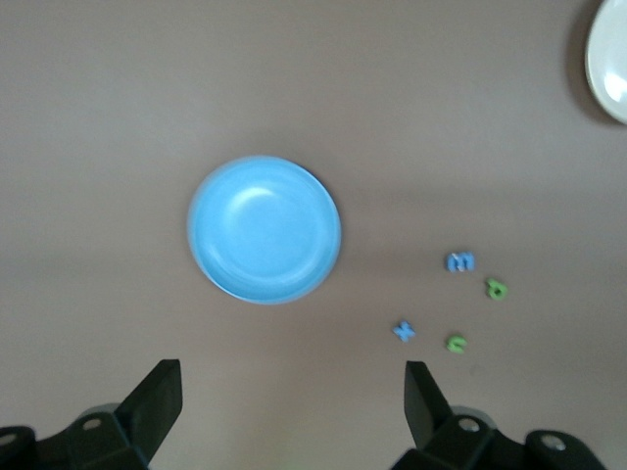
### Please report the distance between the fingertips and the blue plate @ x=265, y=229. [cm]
about 37.9 centimetres

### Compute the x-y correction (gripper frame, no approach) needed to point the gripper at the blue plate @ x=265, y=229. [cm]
6.2 centimetres left / 4.3 centimetres up

